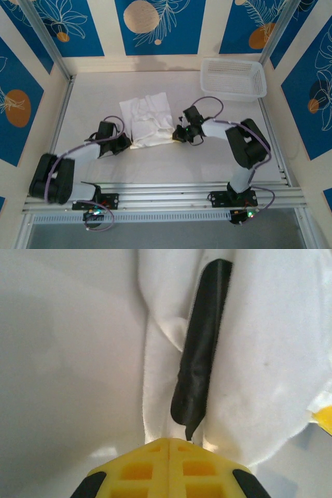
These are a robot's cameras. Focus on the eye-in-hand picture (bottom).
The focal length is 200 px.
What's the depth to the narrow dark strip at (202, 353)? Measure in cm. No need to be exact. 9 centimeters.
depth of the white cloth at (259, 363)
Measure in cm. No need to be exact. 10 centimeters.
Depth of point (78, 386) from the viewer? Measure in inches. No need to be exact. 3 inches.
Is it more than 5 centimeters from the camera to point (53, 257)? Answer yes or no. Yes.
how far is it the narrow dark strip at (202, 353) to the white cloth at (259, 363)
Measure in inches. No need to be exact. 1 inch.
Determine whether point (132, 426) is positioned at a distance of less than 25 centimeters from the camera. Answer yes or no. Yes.
